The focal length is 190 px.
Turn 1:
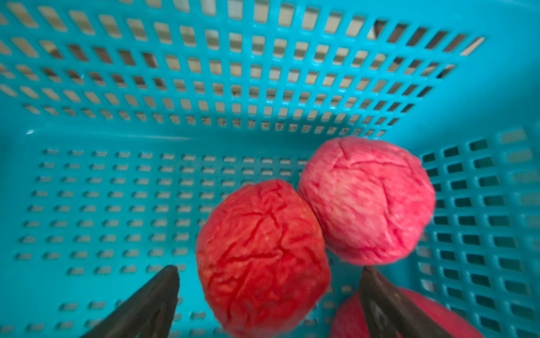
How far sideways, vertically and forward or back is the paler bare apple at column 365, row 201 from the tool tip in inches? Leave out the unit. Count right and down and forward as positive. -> [1.8, -1.3, 0.4]
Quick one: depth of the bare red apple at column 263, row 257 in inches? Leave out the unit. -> 3.1
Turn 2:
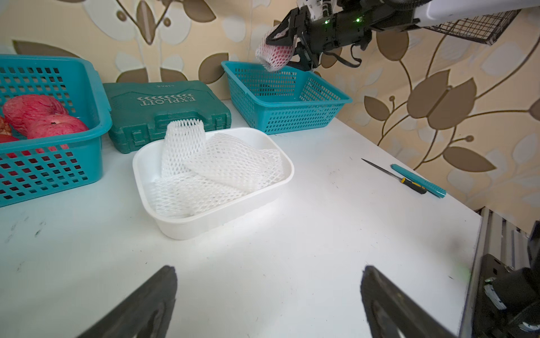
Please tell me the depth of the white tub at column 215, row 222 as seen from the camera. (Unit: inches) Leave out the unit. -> 11.2
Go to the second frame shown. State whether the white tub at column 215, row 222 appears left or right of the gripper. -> left
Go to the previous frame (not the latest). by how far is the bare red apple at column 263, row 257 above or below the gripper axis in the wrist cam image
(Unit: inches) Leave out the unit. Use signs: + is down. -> -0.9
